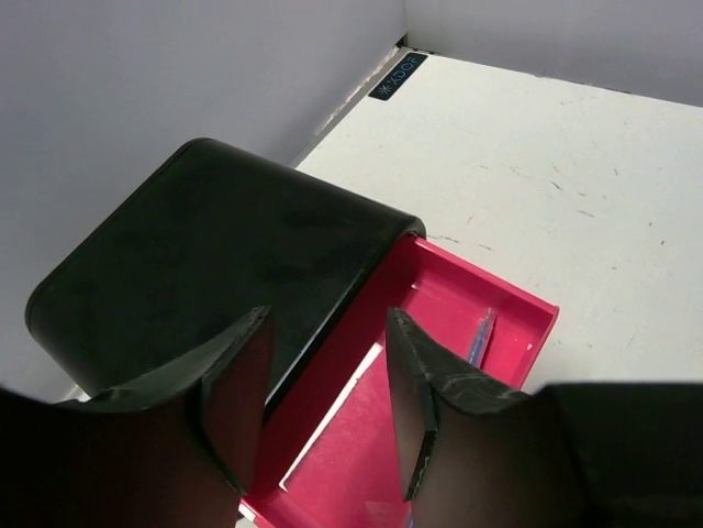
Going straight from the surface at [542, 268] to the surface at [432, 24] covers 17.4in.
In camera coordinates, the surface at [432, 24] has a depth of 25.3in.
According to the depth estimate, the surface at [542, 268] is 15.9in from the camera.
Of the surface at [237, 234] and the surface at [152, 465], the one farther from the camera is the surface at [237, 234].
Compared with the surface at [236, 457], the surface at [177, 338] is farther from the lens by 5.2in.
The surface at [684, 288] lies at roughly 14.3in from the camera.
